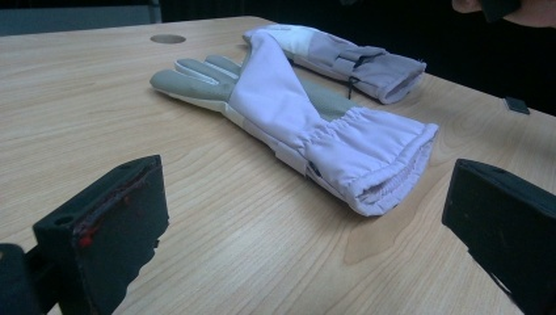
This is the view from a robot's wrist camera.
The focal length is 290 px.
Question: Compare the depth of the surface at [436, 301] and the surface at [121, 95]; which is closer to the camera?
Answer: the surface at [436, 301]

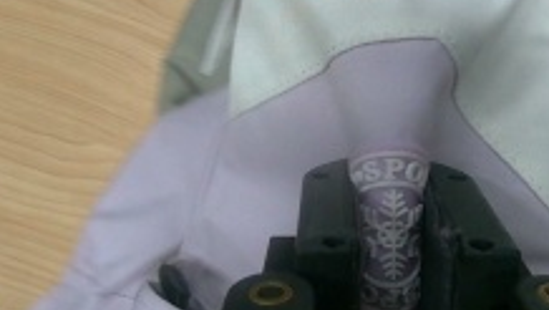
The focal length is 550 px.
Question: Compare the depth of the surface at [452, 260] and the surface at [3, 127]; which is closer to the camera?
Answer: the surface at [452, 260]

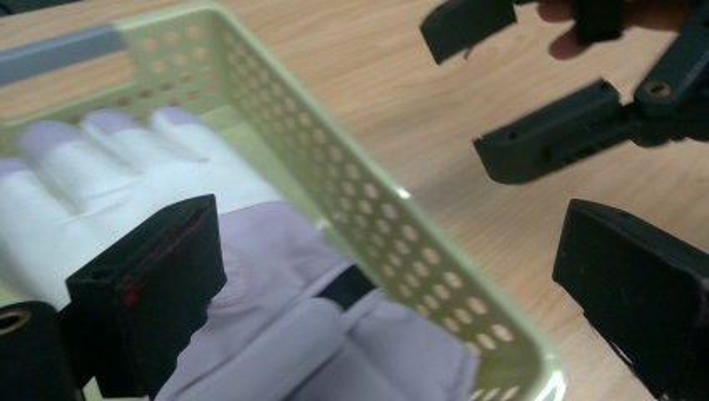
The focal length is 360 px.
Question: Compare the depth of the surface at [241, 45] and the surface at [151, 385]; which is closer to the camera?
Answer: the surface at [151, 385]

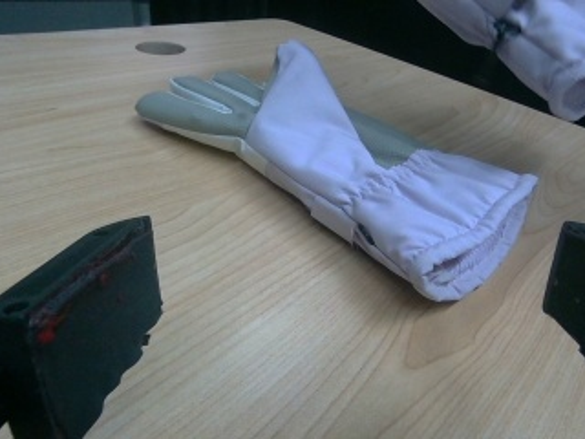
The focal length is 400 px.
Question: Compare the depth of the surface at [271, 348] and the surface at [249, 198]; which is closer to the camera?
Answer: the surface at [271, 348]

